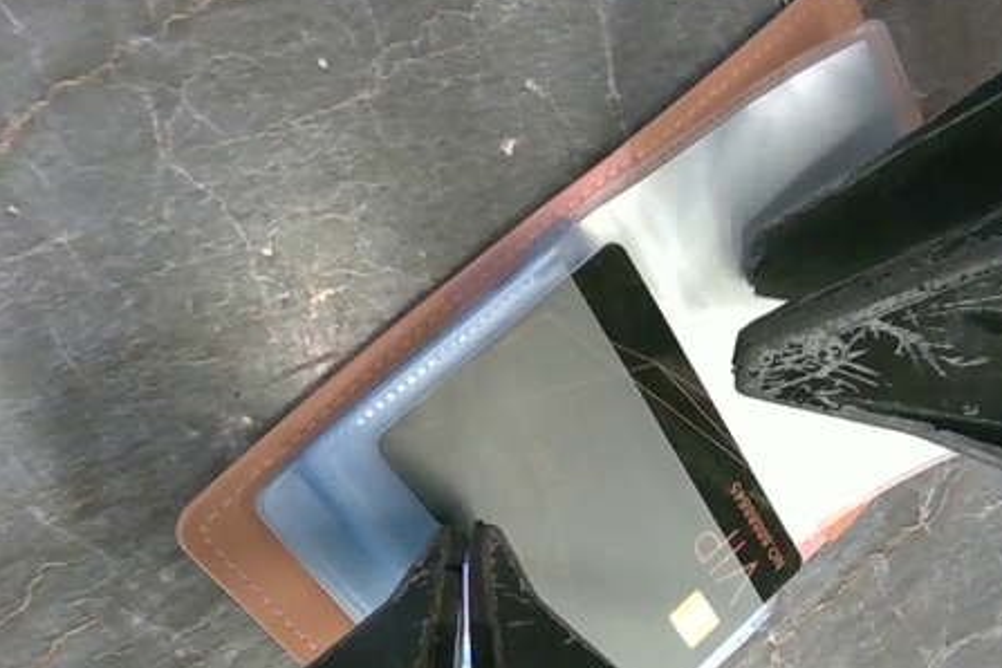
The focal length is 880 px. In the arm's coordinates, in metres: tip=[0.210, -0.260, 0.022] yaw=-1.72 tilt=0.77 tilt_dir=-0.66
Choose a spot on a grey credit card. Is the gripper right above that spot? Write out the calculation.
Grey credit card: pixel (597, 480)
Spot straight below the gripper: (432, 530)
Error right in the picture ≈ 0.027 m
Error up in the picture ≈ 0.009 m
Picture right, in the arm's axes = (cos(yaw), sin(yaw)) = (cos(-1.72), sin(-1.72)) = (-0.149, -0.989)
Picture up, in the arm's axes = (-sin(yaw), cos(yaw)) = (0.989, -0.149)
Move = error right * picture right + error up * picture up = 0.027 * (-0.149, -0.989) + 0.009 * (0.989, -0.149) = (0.005, -0.028) m
Target = tip + move = (0.210, -0.260) + (0.005, -0.028) = (0.215, -0.288) m
Length of the move = sqrt(0.005^2 + (-0.028)^2) = 0.028 m
Lined up (within 0.02 m)? 0.028 >= 0.02, so no
